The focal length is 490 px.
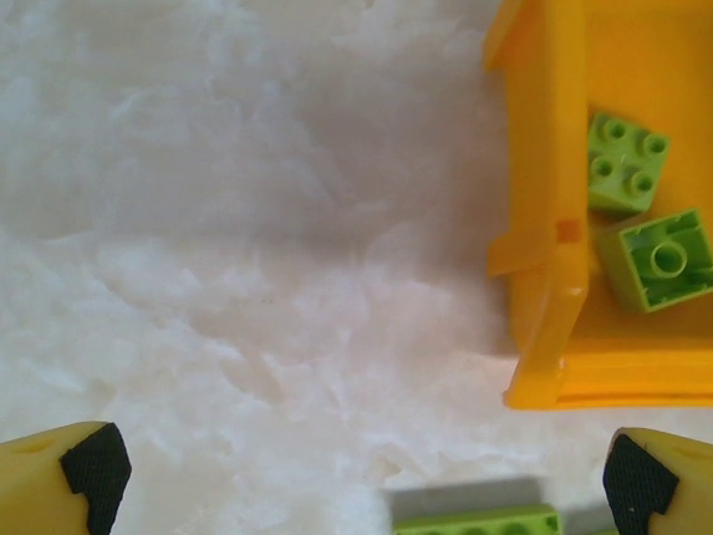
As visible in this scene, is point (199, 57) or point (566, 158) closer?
point (566, 158)

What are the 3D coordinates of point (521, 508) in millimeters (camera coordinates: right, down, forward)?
(66, 96, 192)

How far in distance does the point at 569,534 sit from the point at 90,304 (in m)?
0.22

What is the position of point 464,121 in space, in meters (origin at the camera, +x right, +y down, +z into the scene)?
(0.047, -0.064, 0.214)

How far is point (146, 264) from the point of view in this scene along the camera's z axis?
20.9cm

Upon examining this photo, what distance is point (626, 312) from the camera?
0.20 meters

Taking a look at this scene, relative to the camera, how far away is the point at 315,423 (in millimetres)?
201

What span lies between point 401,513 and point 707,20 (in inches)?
9.84

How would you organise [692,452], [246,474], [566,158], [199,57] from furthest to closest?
[199,57], [246,474], [566,158], [692,452]

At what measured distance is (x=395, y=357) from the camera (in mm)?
203

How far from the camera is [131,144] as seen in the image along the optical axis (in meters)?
0.21

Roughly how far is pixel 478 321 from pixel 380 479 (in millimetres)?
76

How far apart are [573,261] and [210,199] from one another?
149mm

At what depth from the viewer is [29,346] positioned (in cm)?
20.6

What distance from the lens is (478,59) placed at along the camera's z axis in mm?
217

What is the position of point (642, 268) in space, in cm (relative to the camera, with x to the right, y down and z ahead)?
(11.1, 0.0, 18.7)

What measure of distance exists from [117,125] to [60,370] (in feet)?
0.36

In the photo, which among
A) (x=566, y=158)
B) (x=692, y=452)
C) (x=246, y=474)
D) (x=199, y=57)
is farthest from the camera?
(x=199, y=57)

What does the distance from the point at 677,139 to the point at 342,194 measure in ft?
0.48

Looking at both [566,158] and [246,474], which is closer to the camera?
[566,158]

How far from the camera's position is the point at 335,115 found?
215 millimetres

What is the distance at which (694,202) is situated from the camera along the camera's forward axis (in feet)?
0.68
